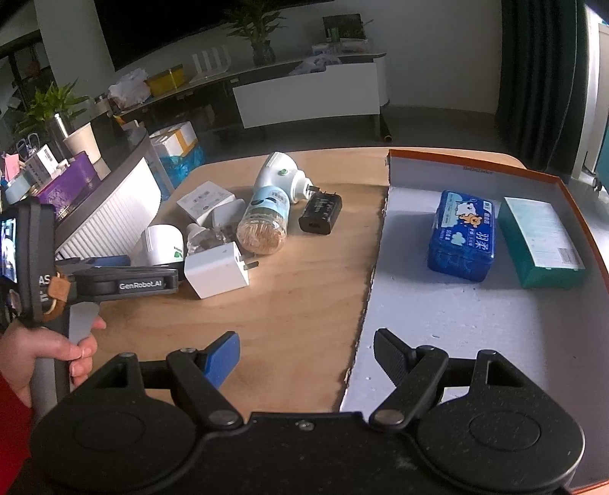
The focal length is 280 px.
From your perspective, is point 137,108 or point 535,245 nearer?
point 535,245

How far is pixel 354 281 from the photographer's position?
0.759ft

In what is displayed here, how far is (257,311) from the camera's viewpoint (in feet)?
0.751

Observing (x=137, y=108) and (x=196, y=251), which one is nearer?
(x=196, y=251)

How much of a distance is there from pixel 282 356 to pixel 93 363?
7.77 inches

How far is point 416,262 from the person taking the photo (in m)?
0.231

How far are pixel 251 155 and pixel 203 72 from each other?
0.578 meters

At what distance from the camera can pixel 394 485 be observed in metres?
0.037

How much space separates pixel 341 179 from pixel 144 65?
1.649 metres

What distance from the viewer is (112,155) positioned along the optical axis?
0.518 m

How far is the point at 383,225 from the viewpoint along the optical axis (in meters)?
0.270

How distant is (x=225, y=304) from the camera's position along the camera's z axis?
238 mm

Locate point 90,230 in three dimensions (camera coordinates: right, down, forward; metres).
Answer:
(-0.435, -0.078, 0.445)

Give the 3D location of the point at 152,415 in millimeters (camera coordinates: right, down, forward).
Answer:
(-35, 33, 52)

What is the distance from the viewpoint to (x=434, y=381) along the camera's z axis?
0.229 ft

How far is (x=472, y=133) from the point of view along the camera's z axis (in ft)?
3.608

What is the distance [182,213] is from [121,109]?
1310 millimetres

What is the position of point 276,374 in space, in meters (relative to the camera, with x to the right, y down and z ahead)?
(-0.021, 0.074, 0.189)

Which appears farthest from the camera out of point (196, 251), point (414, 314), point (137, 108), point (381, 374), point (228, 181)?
point (137, 108)

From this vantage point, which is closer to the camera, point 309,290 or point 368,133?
point 309,290

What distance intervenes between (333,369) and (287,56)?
134.8 centimetres

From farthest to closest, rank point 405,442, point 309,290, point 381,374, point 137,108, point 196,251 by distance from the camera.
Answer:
point 137,108
point 196,251
point 309,290
point 381,374
point 405,442
